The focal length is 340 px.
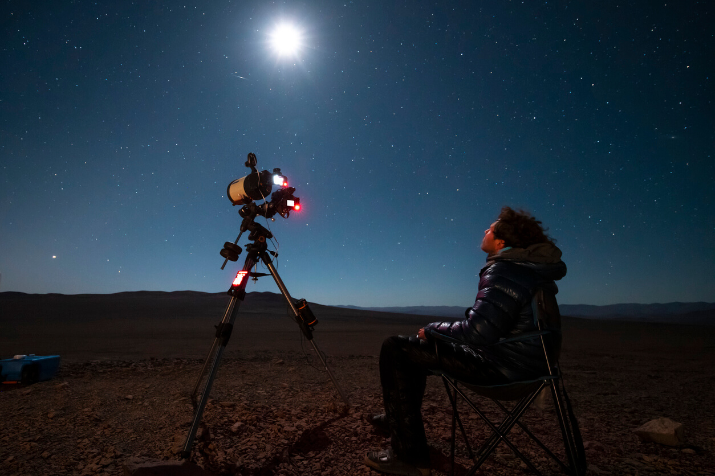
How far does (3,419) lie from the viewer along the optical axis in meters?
2.90

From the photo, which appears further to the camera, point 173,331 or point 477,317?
point 173,331

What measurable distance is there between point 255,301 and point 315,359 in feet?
139

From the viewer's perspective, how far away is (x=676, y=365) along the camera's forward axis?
743cm

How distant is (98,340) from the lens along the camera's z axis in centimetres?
1041

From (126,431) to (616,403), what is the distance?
16.7ft

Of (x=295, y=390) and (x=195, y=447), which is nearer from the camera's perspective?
(x=195, y=447)

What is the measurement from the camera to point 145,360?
19.9 feet

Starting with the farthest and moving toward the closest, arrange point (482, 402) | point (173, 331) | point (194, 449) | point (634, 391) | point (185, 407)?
1. point (173, 331)
2. point (634, 391)
3. point (482, 402)
4. point (185, 407)
5. point (194, 449)

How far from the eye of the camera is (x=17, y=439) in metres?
2.52

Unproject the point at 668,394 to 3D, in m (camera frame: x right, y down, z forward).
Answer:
(4.18, 2.10, 4.53)

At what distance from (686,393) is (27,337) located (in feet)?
54.1

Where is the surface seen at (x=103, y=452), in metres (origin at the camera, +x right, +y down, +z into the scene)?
(-1.78, 1.50, 2.36)

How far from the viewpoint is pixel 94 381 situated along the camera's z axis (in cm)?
427

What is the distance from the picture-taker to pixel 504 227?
2.32m

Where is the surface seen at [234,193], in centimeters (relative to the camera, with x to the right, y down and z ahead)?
(-119, -43, 324)

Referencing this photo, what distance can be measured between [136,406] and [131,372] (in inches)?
80.5

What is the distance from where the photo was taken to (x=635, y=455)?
256 centimetres

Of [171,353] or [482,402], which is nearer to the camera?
[482,402]

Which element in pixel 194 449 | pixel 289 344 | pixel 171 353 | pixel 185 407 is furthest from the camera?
pixel 289 344

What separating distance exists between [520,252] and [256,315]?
26.4 metres

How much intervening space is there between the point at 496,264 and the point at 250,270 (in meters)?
2.00

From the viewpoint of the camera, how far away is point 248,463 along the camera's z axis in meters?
2.27
